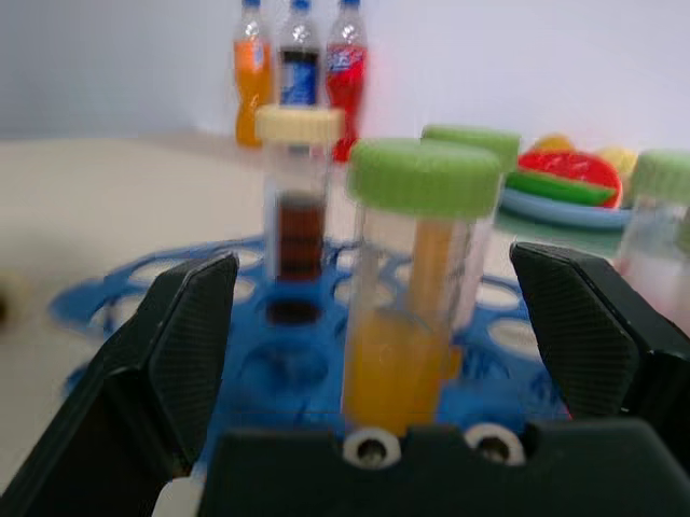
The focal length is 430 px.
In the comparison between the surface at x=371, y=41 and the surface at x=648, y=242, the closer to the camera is the surface at x=648, y=242.
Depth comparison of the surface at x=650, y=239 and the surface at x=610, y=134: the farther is the surface at x=610, y=134.
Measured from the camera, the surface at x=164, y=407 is 2.5 inches away.
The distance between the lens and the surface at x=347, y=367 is 4.7 inches.
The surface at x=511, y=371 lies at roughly 5.7 inches from the camera.
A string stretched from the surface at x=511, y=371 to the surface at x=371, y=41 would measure 25.0 inches.
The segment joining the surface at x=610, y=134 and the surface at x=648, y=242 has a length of 19.5 inches.
